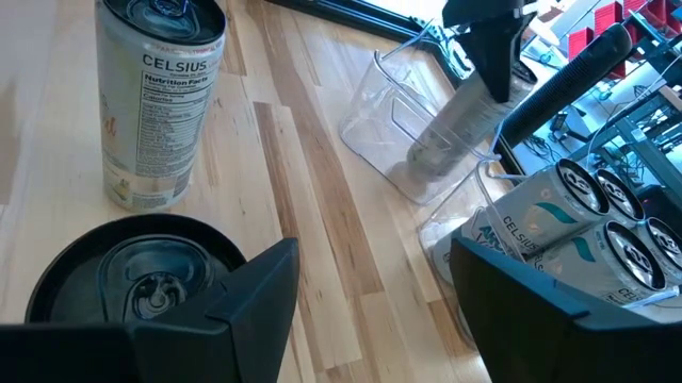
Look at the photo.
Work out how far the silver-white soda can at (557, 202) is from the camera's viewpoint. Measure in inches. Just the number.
10.2
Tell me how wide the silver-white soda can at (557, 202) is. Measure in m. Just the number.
0.052
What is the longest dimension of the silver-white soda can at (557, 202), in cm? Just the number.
8.7
